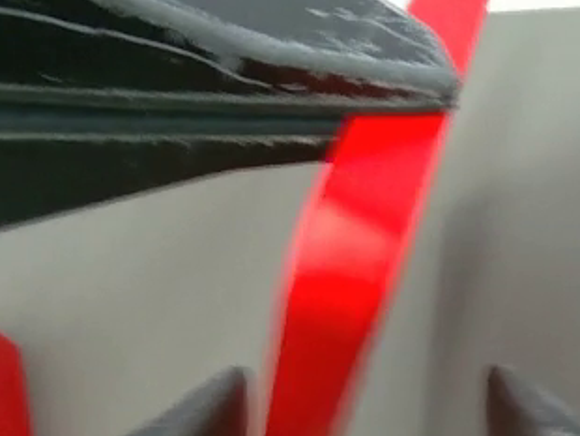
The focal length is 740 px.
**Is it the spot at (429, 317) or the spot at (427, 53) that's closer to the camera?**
the spot at (427, 53)

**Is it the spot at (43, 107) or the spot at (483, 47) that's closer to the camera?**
the spot at (43, 107)

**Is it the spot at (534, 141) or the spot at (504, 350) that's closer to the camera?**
the spot at (504, 350)

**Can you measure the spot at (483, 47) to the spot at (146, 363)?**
roughly 11.6 in

